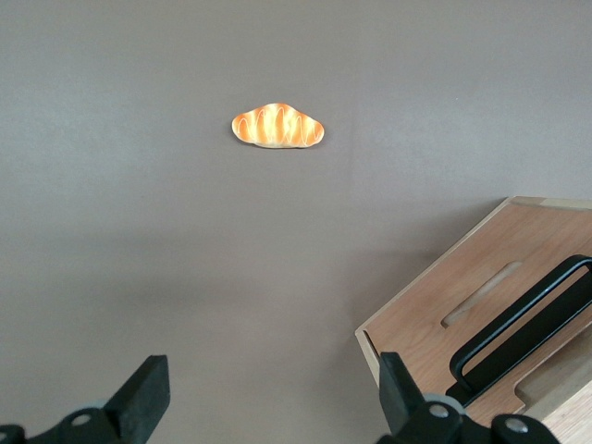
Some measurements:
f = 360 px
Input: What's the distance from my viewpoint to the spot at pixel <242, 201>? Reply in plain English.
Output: Along the camera's viewing axis, the spot at pixel <242, 201> is 55.2 cm out.
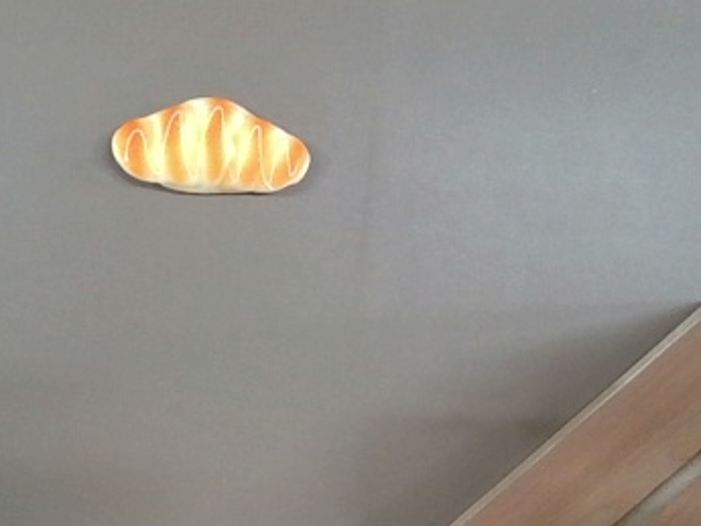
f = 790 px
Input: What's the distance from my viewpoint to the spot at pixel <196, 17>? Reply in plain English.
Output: Along the camera's viewing axis, the spot at pixel <196, 17> is 55.6 cm out.
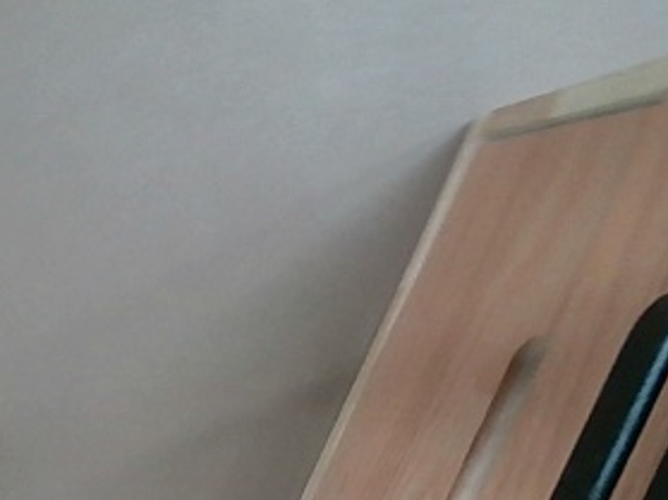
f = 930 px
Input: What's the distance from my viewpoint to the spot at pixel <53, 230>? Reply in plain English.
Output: Along the camera's viewing axis, the spot at pixel <53, 230> is 42.5 cm out.
